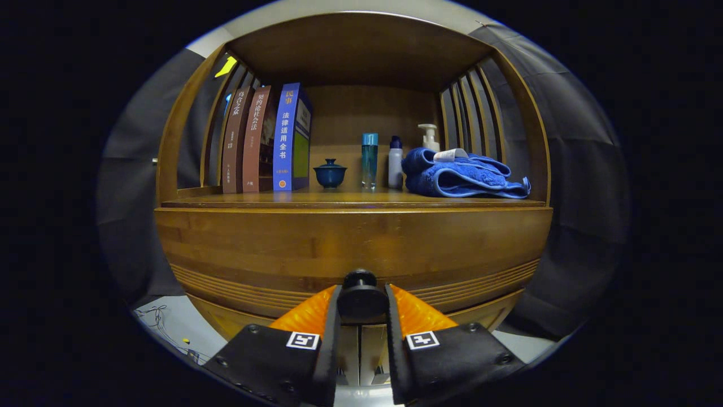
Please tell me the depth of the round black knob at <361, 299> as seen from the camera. About 11.7 cm.
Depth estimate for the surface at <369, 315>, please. About 11.7 cm.
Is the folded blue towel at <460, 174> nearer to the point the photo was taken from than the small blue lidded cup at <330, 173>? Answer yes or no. Yes.
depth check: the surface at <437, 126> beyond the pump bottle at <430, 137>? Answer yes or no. Yes.
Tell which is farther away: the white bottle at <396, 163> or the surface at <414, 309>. The white bottle at <396, 163>.
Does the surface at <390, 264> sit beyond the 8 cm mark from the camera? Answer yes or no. Yes.
